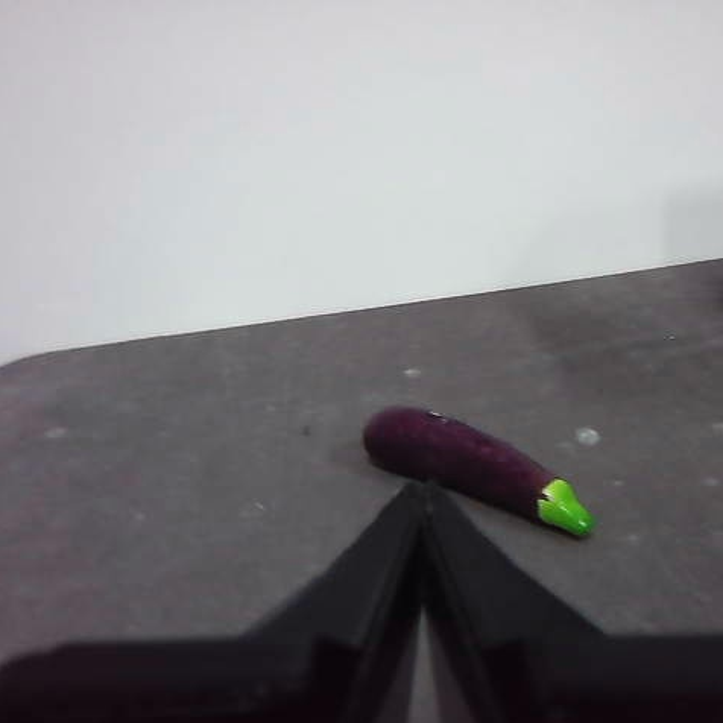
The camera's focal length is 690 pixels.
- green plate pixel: Not in frame
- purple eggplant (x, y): <462, 457>
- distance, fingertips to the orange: Not in this picture
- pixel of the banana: Can't see any banana
